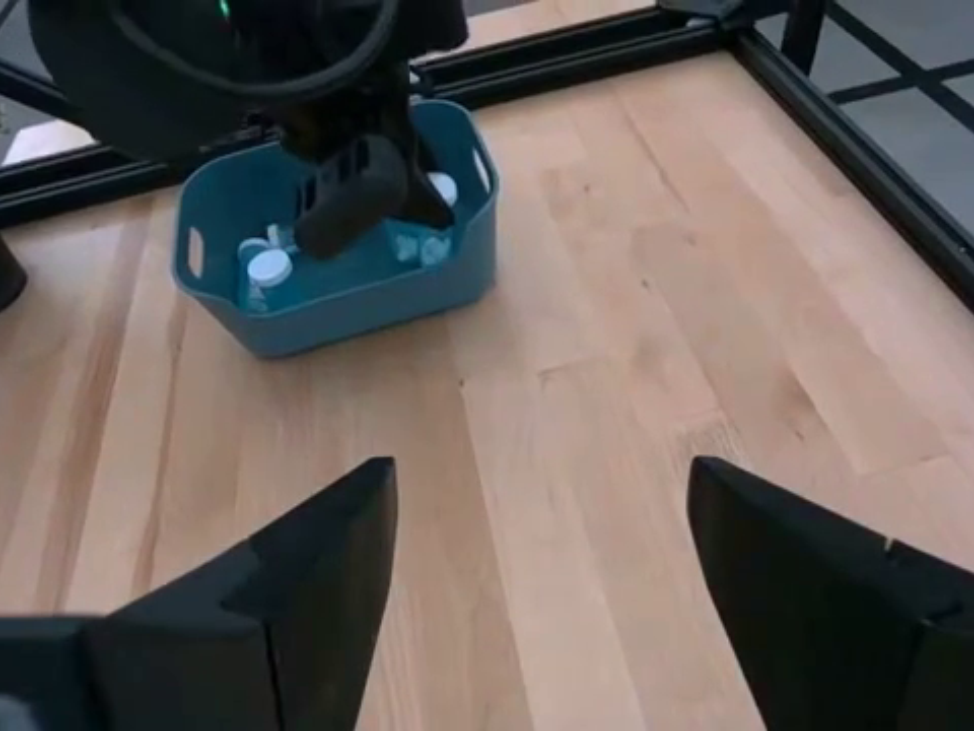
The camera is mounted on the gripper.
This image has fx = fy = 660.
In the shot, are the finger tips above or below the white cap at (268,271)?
below
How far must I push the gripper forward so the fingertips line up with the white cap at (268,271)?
around 30.1 centimetres
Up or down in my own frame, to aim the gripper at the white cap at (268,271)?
down
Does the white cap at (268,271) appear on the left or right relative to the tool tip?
left
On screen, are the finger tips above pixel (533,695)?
yes
